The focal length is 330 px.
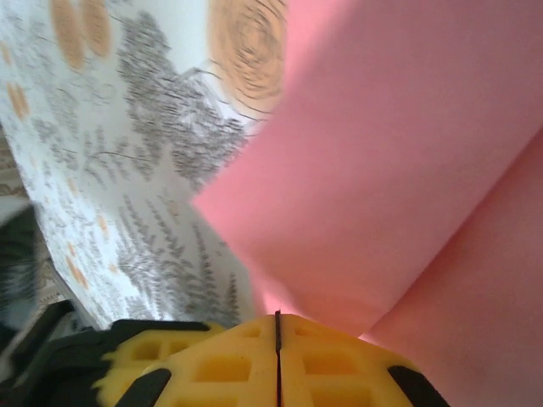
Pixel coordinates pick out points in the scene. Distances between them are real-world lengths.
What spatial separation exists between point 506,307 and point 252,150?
7.3cm

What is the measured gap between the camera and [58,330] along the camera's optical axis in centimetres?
14.1

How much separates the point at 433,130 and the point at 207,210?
90mm

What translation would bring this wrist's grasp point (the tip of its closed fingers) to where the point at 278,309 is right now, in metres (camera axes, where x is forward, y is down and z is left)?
(0.025, 0.002, 0.000)

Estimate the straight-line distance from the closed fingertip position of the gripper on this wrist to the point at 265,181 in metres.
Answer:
0.043

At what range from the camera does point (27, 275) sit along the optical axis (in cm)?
11.0

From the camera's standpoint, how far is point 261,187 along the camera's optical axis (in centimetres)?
10.2

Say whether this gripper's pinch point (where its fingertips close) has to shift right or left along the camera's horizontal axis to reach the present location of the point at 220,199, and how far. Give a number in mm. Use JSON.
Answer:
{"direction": "left", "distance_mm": 21}

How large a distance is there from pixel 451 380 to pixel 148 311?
8.30 inches

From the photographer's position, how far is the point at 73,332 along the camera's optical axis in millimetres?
146

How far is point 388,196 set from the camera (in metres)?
0.073

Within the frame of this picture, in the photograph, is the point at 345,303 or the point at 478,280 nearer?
the point at 478,280

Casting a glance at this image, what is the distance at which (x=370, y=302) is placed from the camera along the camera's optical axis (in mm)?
85

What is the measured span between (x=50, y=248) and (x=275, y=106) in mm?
548

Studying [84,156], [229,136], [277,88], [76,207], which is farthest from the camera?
[76,207]

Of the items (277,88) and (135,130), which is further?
(135,130)

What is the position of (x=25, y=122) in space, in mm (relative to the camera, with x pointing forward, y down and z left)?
(324, -80, 246)

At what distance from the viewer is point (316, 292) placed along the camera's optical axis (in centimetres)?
9.8

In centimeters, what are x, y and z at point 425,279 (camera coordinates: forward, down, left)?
(7.3, 1.7, -3.4)

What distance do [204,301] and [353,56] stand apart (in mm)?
133

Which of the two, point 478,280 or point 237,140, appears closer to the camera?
point 478,280

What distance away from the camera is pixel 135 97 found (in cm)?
14.4

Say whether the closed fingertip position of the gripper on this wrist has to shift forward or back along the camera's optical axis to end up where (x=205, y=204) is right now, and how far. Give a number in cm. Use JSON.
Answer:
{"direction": "forward", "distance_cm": 3.6}

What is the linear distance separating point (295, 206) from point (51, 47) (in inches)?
7.90

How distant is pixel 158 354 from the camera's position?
12.5 centimetres

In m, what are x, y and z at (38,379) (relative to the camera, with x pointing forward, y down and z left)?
(0.107, 0.057, 0.077)

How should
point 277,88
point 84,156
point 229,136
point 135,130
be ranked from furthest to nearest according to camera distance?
point 84,156
point 135,130
point 229,136
point 277,88
